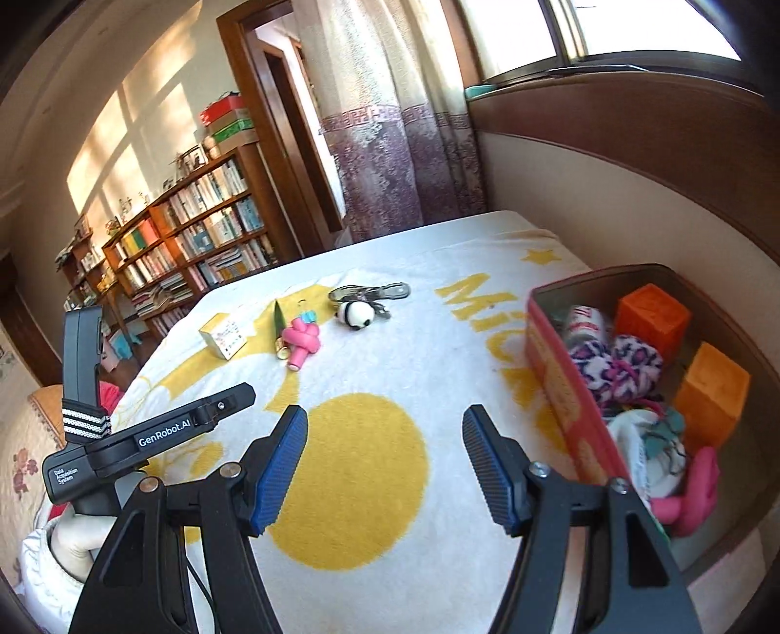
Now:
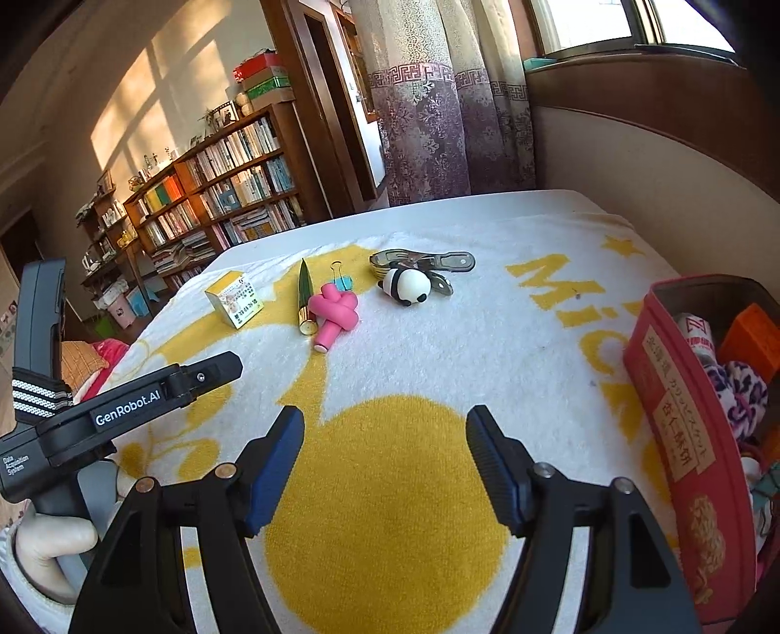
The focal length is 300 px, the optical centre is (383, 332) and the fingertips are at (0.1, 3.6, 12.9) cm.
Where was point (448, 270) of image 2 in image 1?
[389, 298]
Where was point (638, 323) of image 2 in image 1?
[527, 320]
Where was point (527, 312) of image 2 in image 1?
[447, 324]
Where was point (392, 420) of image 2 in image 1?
[346, 411]
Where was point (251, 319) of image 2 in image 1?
[238, 351]
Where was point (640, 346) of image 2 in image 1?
[529, 338]
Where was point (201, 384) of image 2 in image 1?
[221, 411]
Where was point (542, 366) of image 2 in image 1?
[454, 362]
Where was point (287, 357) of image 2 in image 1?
[269, 377]
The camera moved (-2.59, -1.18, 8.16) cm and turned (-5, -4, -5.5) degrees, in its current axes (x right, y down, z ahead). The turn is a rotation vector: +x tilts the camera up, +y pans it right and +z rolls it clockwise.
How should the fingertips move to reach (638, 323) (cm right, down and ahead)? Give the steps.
Match in image 1: (527, 320)
Lens distortion: too large to triangulate
Estimated depth ≈ 13.9 cm
Right of the camera ≈ 16.3 cm
Down from the camera ≈ -0.6 cm
Offset = (right, down, depth) - fingertips = (16.3, -0.6, 13.9) - (0.1, 3.6, 12.9) = (16.2, -4.2, 1.0) cm
Between the fingers? no
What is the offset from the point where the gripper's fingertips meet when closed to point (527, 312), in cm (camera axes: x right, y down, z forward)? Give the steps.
Match in image 1: (447, 324)
Lens distortion: too large to triangulate
Estimated depth ≈ 22.5 cm
Right of the camera ≈ 11.8 cm
Down from the camera ≈ -1.6 cm
Offset = (right, down, depth) - fingertips = (11.8, -1.6, 22.5) - (0.1, 3.6, 12.9) = (11.7, -5.2, 9.6) cm
Between the fingers? no
